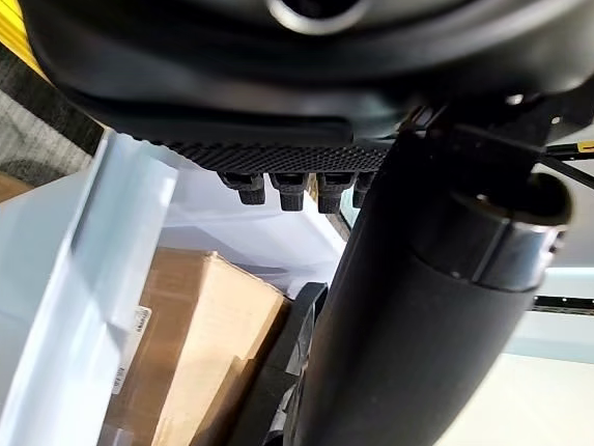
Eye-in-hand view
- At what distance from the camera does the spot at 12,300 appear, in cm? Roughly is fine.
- It's 19 cm away.
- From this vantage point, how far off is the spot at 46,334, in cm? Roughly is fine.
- I'd estimate 15 cm.
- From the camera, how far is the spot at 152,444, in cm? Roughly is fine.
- About 23 cm.
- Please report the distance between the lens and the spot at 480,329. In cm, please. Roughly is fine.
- It's roughly 6 cm from the lens.
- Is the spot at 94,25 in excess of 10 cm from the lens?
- No.
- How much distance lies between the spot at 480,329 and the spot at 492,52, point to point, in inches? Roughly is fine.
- Straight line: 2 in.
